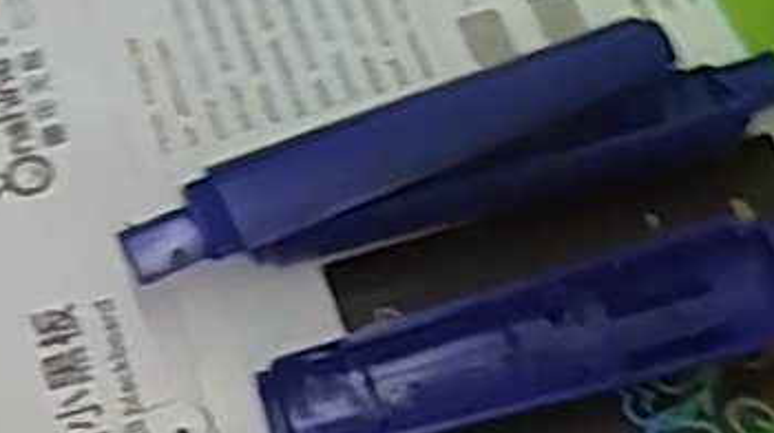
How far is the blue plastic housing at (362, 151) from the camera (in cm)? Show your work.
Edge pixels: (126, 257), (662, 31)
True size ≈ 17.2 cm
Size in pixels = √((662 − 126)² + (257 − 31)²) = 582 px
Focal length ≈ 1370 px
Depth = focal length × true size ÷ size in pixels = 1370 × 17.2 ÷ 582 = 40.5 cm
